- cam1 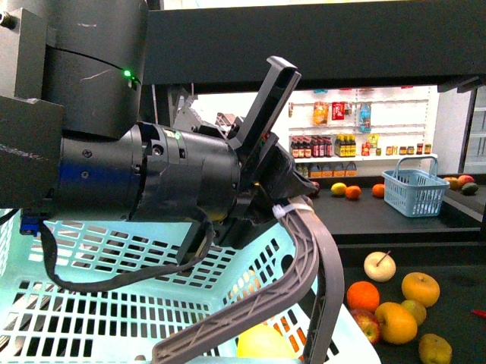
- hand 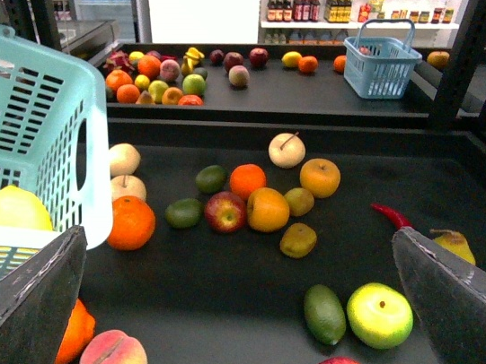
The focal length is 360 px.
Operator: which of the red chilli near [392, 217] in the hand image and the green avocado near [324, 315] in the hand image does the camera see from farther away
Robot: The red chilli.
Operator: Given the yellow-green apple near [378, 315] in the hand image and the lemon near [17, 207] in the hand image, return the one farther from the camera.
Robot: The yellow-green apple.
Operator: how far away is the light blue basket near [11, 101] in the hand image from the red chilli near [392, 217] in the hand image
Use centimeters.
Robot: Around 71.5cm.
